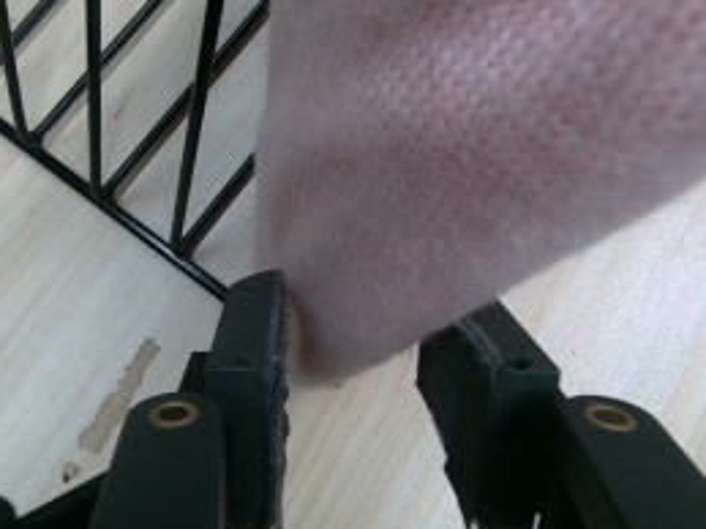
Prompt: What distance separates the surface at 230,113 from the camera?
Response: about 8.0 in

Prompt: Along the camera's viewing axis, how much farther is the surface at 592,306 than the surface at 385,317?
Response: about 4.0 in

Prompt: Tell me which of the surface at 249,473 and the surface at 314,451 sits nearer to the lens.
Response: the surface at 249,473

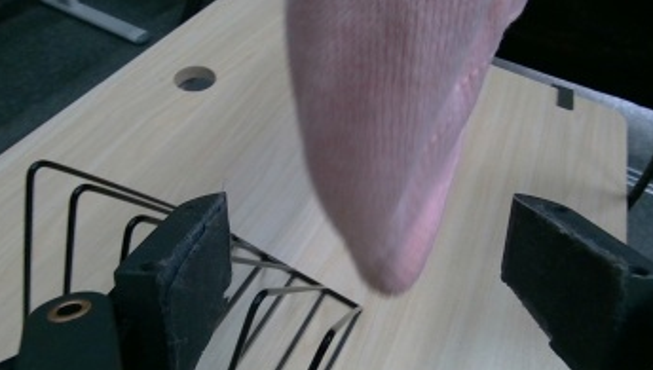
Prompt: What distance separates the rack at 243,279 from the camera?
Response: about 13.9 in

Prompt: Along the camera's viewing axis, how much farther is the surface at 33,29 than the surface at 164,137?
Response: about 46.9 in

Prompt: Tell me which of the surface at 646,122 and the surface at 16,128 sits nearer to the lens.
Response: the surface at 16,128

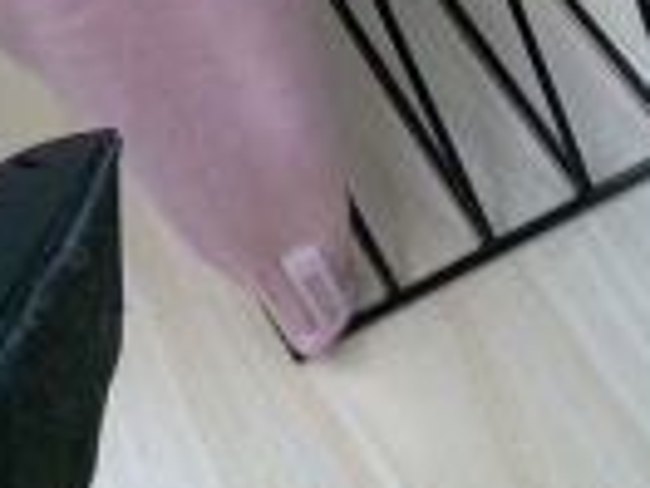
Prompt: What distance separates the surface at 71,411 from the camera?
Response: about 3.4 in

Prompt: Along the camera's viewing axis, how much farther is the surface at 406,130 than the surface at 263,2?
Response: about 4.4 in

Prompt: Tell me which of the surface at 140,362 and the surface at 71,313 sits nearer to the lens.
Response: the surface at 71,313

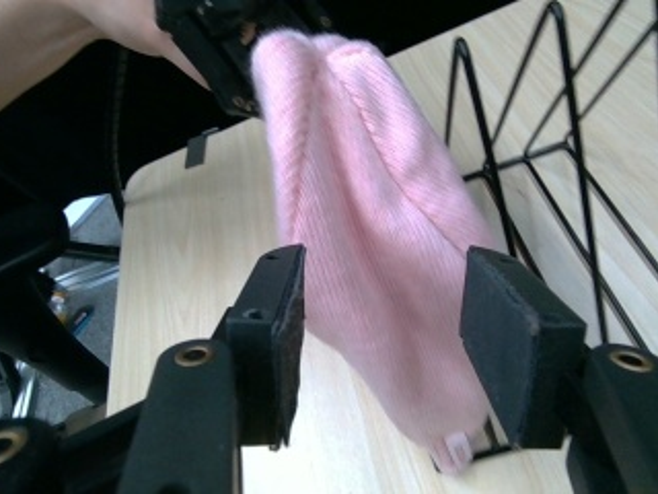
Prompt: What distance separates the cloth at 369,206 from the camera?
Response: about 5.5 in

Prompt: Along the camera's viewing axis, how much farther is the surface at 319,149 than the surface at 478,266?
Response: about 1.6 in

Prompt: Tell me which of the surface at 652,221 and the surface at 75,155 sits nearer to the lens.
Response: the surface at 652,221

